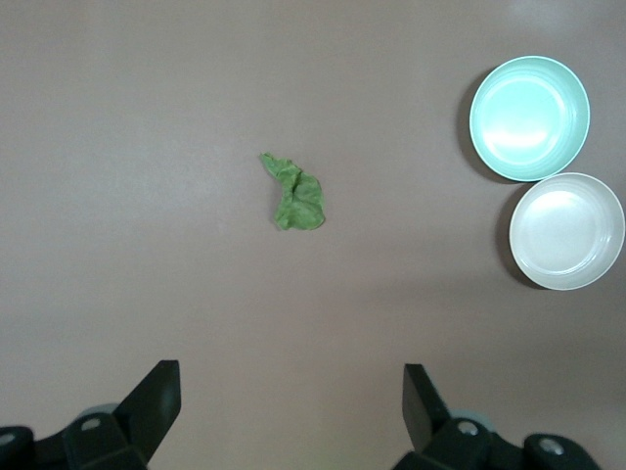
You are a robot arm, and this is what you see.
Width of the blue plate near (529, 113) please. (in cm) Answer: 19.6cm
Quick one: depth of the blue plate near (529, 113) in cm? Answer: 62.9cm
